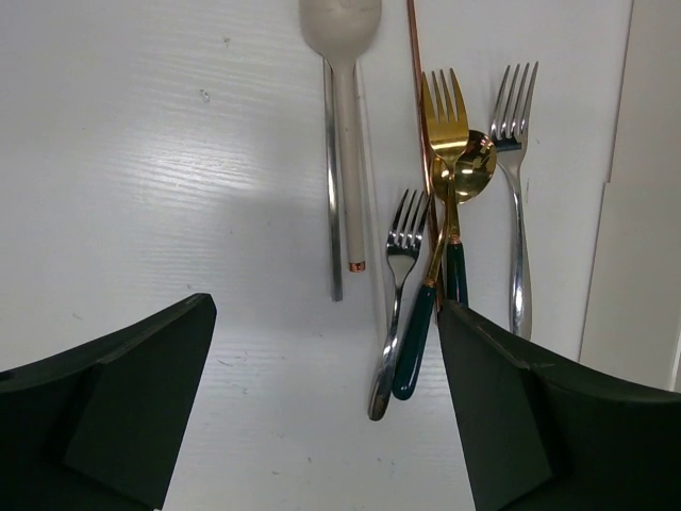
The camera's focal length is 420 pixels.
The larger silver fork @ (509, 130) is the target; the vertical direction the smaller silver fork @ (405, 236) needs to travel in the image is up.
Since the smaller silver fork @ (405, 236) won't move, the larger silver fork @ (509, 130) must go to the left in the image to meet it.
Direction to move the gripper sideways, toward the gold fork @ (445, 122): right.
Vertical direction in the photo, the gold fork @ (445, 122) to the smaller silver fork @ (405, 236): down.
